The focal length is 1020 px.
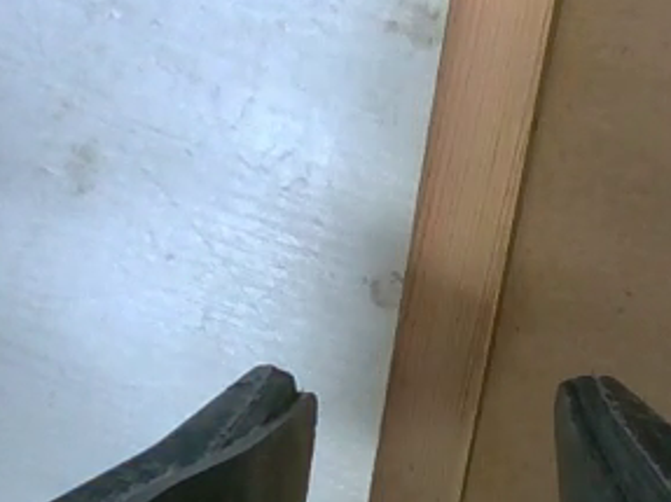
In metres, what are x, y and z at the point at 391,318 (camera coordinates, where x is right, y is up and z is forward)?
(0.011, -0.012, 0.180)

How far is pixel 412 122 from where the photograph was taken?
0.558 feet

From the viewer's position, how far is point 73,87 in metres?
0.180

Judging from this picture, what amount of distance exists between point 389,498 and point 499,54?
8.1 cm

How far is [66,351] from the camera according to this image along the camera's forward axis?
7.64 inches

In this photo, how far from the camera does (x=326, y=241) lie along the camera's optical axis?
0.586ft

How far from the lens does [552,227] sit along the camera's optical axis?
0.162m

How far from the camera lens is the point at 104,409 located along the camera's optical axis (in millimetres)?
196

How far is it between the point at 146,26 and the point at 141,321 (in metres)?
0.053

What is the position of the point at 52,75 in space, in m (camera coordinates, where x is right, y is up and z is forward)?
(-0.048, 0.030, 0.180)

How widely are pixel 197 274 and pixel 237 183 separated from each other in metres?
0.019

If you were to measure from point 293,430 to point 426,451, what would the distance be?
46 millimetres

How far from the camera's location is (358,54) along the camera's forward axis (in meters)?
0.169

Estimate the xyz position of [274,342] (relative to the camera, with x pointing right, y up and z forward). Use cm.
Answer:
(-1.0, -1.6, 18.6)

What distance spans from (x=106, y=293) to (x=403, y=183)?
2.30 inches

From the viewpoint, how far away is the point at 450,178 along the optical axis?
0.163 m

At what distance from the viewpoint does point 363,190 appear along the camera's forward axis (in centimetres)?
17.5
